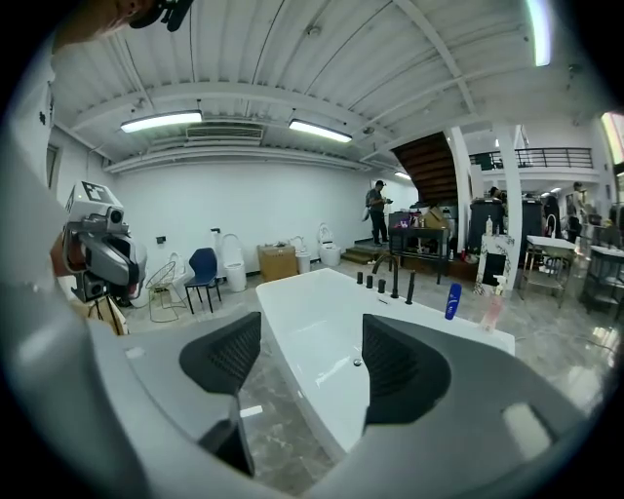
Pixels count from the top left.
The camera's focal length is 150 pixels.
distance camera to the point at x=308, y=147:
3.27 meters.
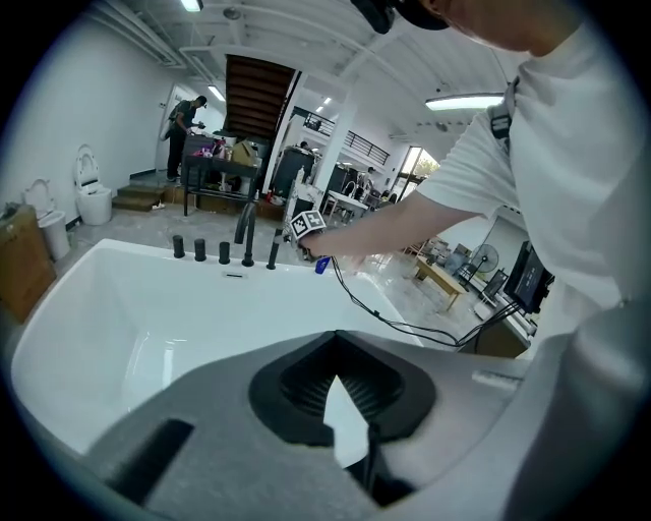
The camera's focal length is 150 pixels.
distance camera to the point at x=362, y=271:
2.32 meters.
